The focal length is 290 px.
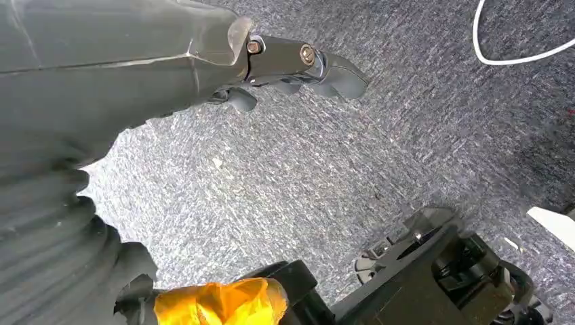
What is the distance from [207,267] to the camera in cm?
54.8

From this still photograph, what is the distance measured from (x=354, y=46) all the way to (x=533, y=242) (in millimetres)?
289

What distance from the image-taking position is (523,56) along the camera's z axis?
279mm

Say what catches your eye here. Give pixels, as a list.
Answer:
- white cable [514,61]

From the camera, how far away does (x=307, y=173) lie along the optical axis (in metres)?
0.417

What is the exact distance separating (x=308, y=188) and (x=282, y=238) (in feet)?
0.308

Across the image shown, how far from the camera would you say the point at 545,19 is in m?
0.269

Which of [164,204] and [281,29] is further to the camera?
[164,204]

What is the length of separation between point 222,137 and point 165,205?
0.716 ft

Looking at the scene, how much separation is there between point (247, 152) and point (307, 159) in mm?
109

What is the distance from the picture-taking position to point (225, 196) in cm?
50.5

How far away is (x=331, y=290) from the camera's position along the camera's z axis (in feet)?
1.358

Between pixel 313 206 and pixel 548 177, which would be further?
pixel 313 206

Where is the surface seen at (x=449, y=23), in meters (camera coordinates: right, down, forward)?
(0.164, -0.154, 0.308)

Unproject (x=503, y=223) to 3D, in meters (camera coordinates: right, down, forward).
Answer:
(0.216, 0.058, 0.300)

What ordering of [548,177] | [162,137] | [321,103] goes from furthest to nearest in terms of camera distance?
1. [162,137]
2. [321,103]
3. [548,177]

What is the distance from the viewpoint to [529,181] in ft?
0.936

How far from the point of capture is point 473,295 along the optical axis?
0.135m
